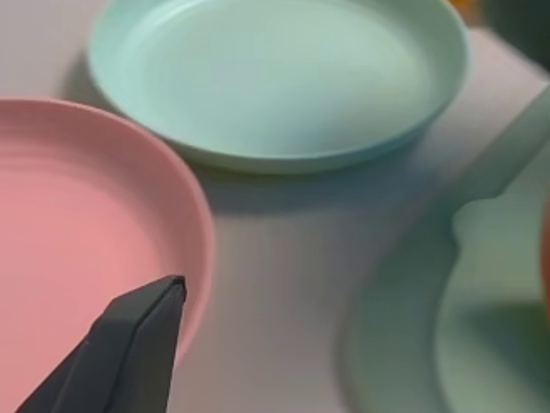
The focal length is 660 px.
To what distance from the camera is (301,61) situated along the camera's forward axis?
355mm

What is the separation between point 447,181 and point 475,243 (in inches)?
1.57

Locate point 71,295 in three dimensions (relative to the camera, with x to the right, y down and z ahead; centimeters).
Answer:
(-7.8, 3.5, 25.7)

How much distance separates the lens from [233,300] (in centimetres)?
25.6

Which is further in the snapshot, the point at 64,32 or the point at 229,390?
the point at 64,32

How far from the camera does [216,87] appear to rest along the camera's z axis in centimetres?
34.2

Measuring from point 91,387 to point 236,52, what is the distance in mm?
291

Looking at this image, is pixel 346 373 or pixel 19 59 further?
pixel 19 59

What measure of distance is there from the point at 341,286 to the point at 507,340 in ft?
0.216

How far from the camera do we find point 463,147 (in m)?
0.313

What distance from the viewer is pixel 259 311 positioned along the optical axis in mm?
251

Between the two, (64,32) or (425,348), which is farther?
(64,32)

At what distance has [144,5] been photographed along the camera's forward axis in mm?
375

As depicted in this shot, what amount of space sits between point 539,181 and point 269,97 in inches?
5.29

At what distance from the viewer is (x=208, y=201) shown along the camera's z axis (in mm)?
293

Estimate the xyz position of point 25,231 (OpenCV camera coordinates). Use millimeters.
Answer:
(-102, 11, 279)

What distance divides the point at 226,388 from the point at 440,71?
7.73 inches

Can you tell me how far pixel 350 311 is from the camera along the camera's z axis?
24.8 centimetres

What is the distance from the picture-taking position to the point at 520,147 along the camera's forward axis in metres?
0.310

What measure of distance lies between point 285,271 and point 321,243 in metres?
0.021

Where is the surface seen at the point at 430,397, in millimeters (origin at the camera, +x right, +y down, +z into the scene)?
(53, 65, 216)
